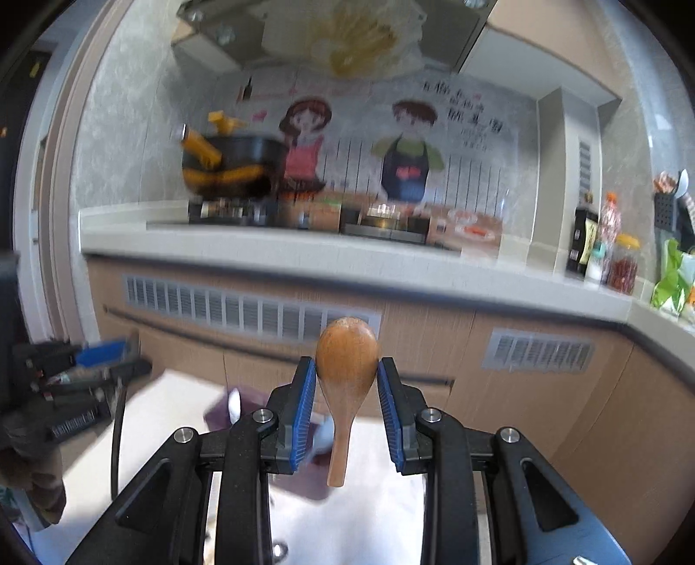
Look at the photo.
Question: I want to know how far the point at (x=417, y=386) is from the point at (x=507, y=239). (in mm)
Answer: 725

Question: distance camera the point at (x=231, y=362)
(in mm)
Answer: 485

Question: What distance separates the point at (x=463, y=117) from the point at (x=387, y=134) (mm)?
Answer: 301

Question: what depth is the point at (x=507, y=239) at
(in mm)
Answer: 854

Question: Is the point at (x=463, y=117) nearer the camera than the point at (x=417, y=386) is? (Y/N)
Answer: N

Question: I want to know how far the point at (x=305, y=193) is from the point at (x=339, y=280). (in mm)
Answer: 630

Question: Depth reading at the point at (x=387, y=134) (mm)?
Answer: 816

